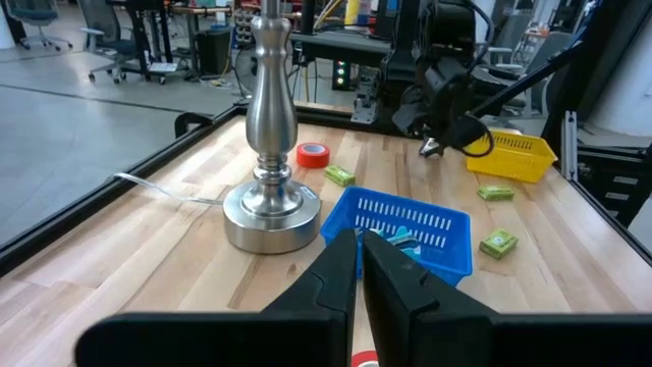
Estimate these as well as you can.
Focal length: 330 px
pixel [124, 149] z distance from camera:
228 cm.
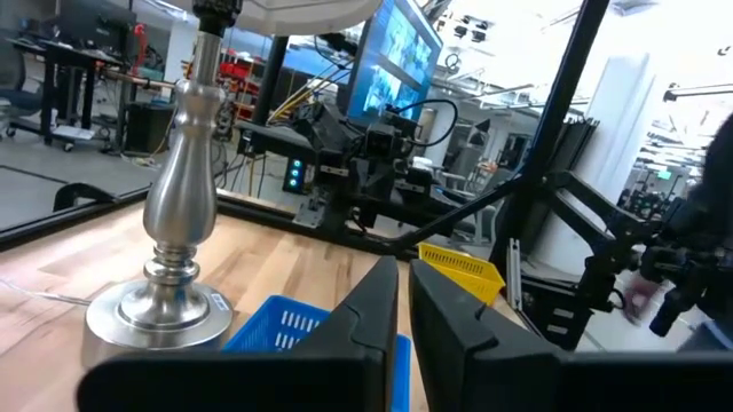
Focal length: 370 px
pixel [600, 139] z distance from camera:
398 cm.
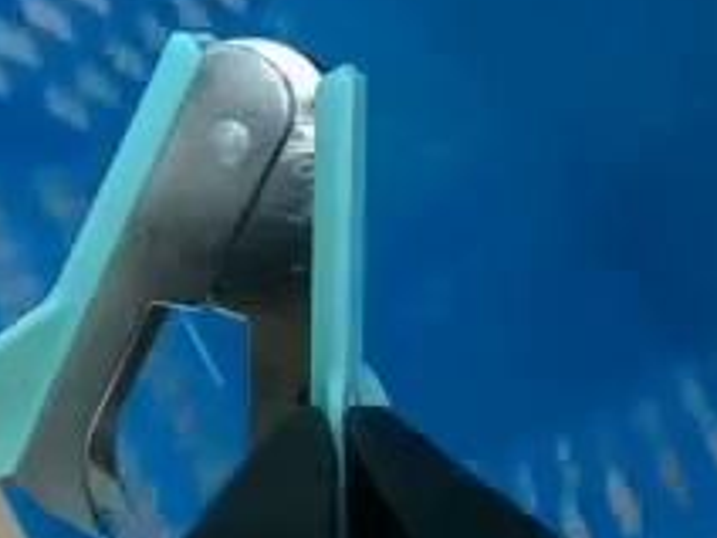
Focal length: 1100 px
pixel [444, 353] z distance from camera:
19 cm.
